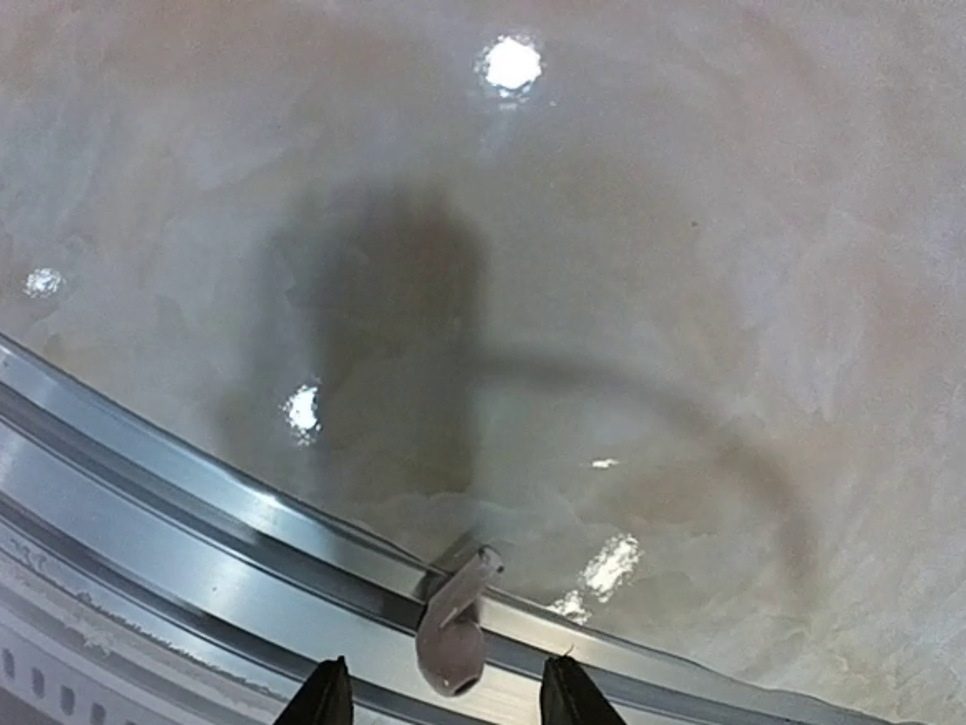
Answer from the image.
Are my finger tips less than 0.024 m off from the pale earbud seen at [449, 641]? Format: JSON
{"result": true}
